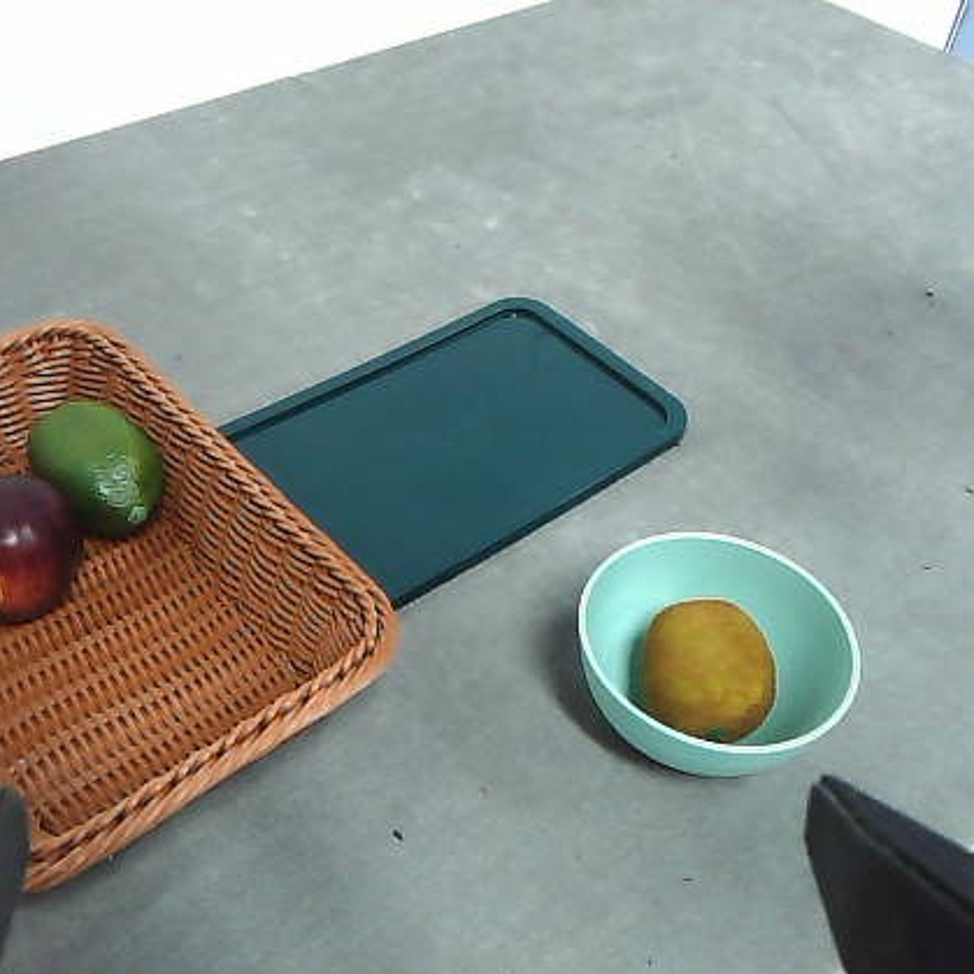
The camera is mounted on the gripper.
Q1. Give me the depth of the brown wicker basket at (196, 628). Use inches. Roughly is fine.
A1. 20 inches.

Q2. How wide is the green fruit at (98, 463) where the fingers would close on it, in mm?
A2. 49 millimeters.

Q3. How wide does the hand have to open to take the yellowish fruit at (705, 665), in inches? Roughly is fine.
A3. 2 inches.

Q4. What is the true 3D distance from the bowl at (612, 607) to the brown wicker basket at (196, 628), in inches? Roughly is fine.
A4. 8 inches.

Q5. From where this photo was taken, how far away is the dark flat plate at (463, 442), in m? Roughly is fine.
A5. 0.62 meters.

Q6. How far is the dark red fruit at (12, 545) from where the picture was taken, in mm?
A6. 469 millimeters.

